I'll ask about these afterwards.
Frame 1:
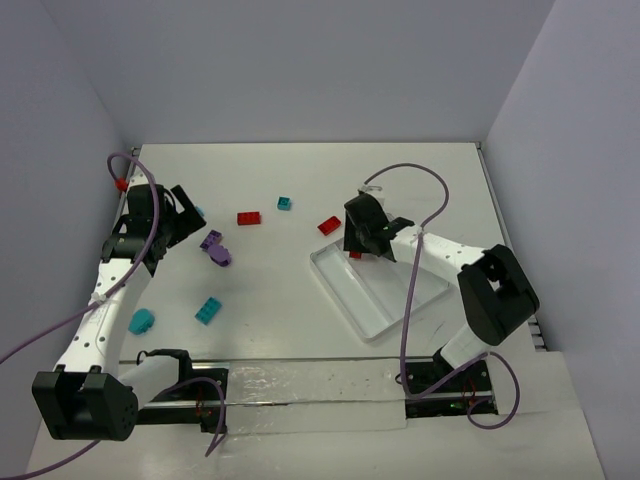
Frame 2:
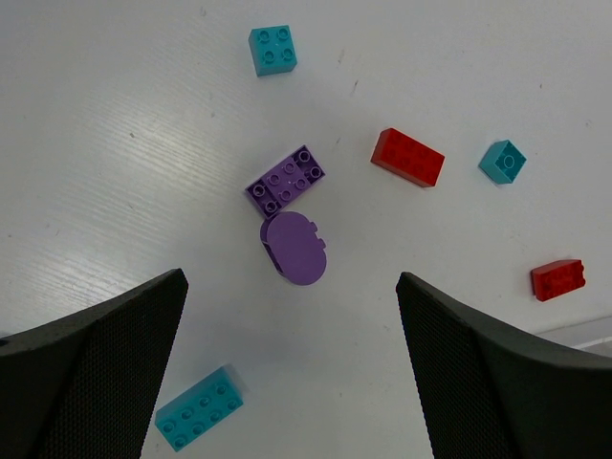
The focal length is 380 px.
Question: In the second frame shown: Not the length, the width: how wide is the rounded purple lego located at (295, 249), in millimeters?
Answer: ~41 millimetres

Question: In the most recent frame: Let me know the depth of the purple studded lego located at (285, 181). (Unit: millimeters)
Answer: ~307 millimetres

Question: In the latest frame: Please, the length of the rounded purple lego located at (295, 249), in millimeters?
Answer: ~64 millimetres

